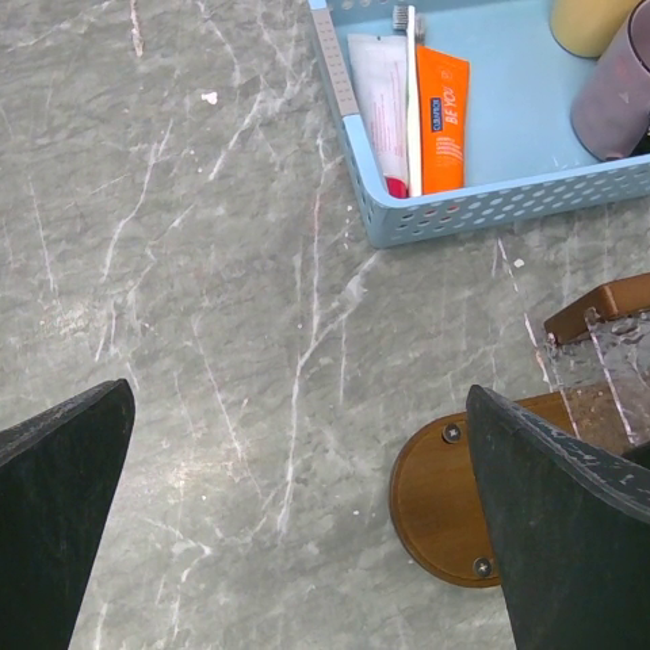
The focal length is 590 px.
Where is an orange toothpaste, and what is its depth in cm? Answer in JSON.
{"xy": [443, 71], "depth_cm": 44.4}
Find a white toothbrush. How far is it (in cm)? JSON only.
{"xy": [412, 27], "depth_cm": 44.9}
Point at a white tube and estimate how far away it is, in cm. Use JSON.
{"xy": [375, 50], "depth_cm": 44.7}
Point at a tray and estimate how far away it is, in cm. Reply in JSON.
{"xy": [507, 141], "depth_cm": 44.4}
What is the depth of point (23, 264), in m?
0.40
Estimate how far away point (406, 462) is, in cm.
35.0
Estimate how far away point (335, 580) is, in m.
0.35
